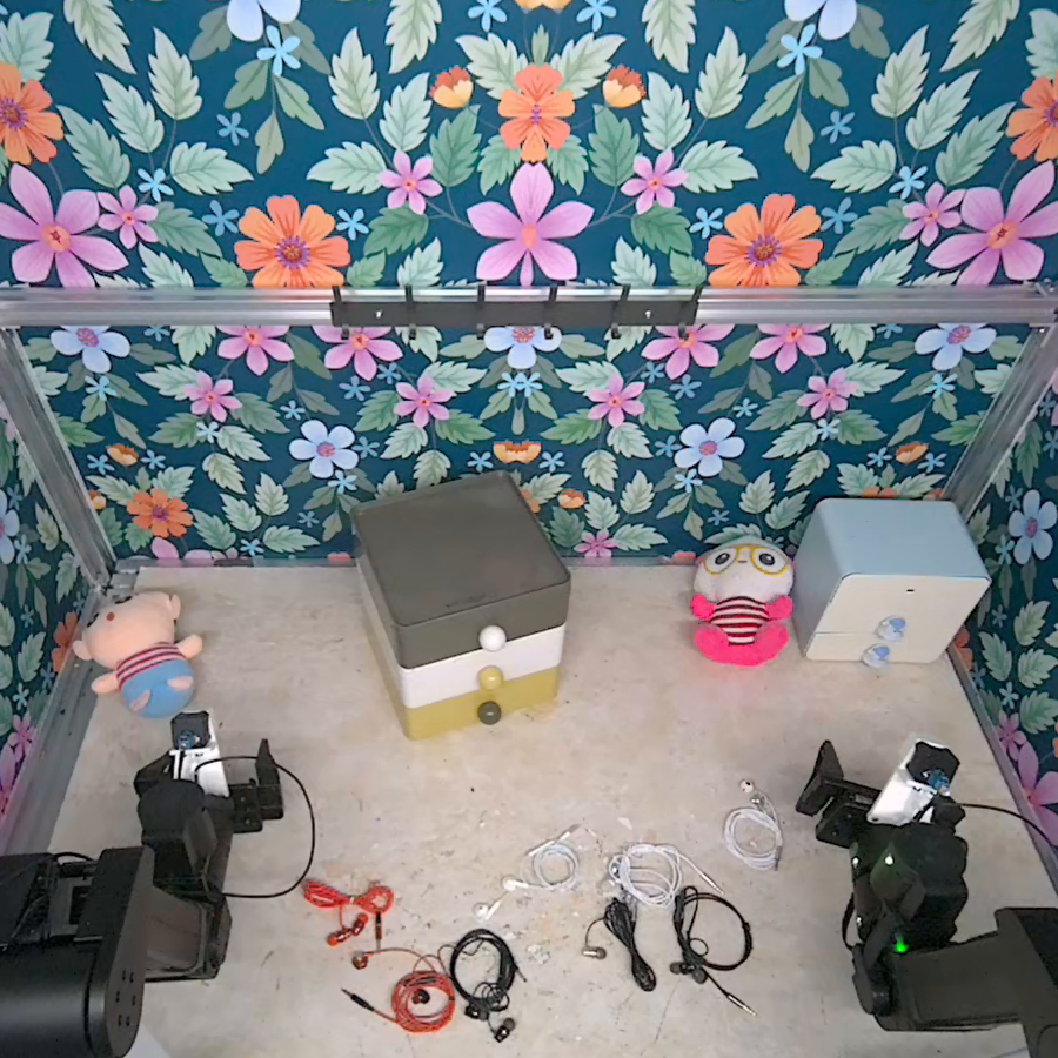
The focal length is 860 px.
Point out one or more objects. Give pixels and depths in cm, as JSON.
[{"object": "white blue mini drawer cabinet", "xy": [855, 583], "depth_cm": 100.5}, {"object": "pink pig plush toy", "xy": [132, 634], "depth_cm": 105.9}]
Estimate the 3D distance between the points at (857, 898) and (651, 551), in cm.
61.8
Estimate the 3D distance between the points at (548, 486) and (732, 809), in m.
0.48
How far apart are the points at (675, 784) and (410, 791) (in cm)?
30.9
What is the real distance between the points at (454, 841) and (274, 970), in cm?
23.0
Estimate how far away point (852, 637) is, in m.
1.08
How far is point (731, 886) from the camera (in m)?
0.93
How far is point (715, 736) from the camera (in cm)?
104.6
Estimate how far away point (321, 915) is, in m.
0.91
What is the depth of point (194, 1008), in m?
0.85
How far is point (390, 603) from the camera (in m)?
0.90
